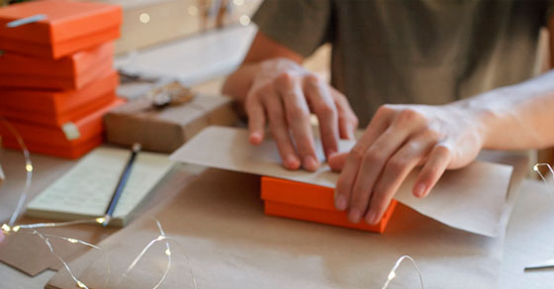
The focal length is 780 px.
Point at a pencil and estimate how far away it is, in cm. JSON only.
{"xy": [121, 184], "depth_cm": 89.9}
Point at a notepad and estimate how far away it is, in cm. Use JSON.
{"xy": [100, 186], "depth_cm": 90.8}
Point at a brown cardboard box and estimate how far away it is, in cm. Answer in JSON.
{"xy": [166, 122], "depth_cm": 99.3}
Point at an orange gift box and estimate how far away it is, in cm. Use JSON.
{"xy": [311, 204], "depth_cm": 81.9}
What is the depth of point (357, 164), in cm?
82.4
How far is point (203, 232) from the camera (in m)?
0.805
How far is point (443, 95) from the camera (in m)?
1.340
